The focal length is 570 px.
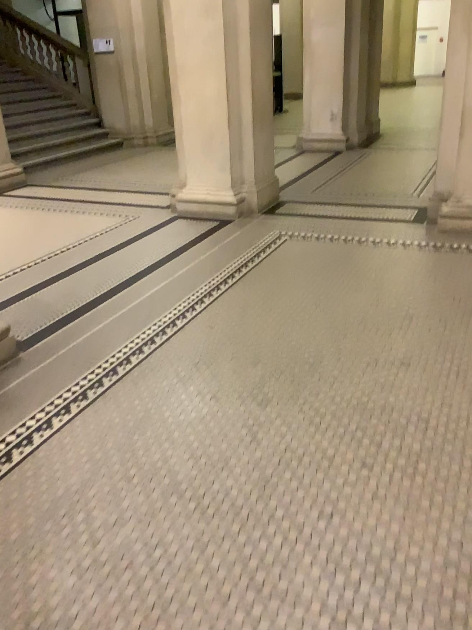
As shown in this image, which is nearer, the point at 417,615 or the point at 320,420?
the point at 417,615

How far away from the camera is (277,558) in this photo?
1.88m

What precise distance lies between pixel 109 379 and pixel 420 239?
301 cm

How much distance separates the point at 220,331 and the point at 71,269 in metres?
1.71

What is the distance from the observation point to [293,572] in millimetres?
1822

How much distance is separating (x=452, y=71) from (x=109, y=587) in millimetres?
4486

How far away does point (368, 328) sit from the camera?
3.36m

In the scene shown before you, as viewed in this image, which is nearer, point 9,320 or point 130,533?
point 130,533

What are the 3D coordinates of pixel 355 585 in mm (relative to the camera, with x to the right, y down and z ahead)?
(368, 832, 1763)

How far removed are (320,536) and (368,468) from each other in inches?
16.0

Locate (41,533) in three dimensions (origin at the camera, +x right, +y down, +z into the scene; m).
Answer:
(-0.68, 0.77, 2.02)

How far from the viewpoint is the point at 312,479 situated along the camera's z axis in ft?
7.23

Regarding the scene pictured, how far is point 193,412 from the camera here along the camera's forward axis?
269 centimetres

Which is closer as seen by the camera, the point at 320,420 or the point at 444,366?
the point at 320,420

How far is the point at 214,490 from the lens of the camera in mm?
2181

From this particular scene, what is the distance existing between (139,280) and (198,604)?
9.38 ft

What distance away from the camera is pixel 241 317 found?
361cm

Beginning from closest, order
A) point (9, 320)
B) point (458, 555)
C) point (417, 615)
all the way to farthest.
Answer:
point (417, 615) → point (458, 555) → point (9, 320)

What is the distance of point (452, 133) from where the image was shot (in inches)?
187

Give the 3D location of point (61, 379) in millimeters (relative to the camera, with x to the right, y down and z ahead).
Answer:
(-919, 341, 3015)

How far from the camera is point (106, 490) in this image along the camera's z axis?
221cm

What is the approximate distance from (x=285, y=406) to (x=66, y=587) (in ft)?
4.06

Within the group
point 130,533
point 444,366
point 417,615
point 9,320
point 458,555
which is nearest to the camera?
point 417,615
